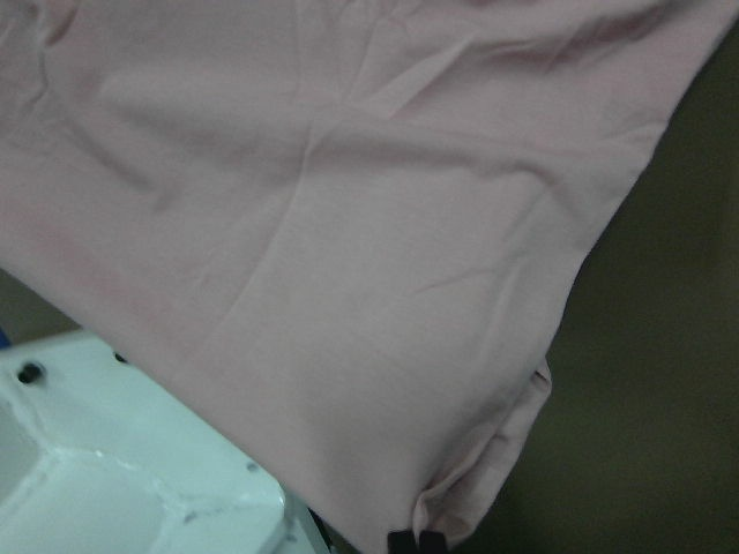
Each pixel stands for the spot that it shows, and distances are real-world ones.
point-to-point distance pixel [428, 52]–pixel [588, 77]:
66 mm
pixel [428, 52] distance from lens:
227 mm
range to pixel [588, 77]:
219 mm
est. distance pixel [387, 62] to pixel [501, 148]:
62 mm
